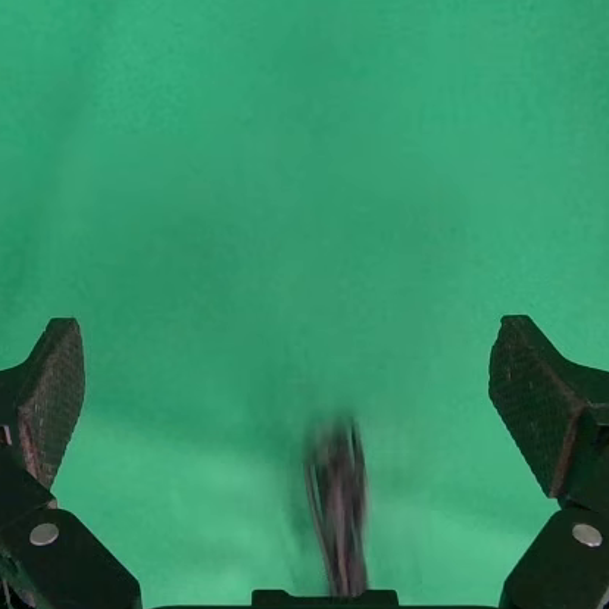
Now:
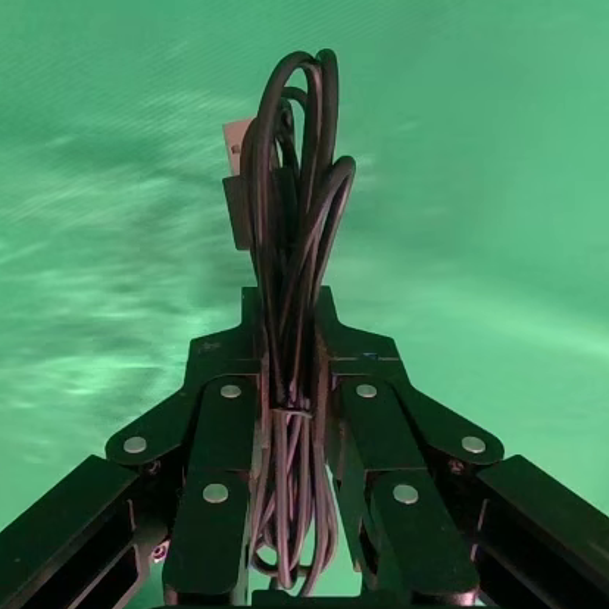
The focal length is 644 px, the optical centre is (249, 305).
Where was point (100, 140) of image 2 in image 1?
[215, 440]
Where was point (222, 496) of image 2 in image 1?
on the gripper
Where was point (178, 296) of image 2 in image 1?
[260, 531]
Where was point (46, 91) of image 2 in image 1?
[184, 414]
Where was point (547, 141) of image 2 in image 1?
[481, 421]
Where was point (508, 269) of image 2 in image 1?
[467, 501]
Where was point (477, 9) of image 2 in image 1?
[429, 351]
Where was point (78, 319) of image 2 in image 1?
[198, 550]
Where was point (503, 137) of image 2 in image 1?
[453, 421]
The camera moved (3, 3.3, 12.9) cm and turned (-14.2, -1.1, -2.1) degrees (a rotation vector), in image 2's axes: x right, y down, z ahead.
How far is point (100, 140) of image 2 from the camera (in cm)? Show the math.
Match in image 1: (215, 440)
Lens distortion: small
Without the rotation = (215, 440) rotated by (14.2, 1.1, 2.1) degrees = (226, 277)
Disparity in y = 277 - 140 = 137 px
Pixels from centre = 277 - 305 = -28 px
Depth = (focal length * move down - pixels from centre * move ahead) / disparity = (644 * 3.3 - (-28) * 12.9) / 137 = (2125.2 - (-361.2)) / 137 = 2486.4 / 137 = 18.1 cm
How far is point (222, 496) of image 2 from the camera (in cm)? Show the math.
Match in image 1: it moves with the camera, so can't triangulate
Depth: about 8.7 cm
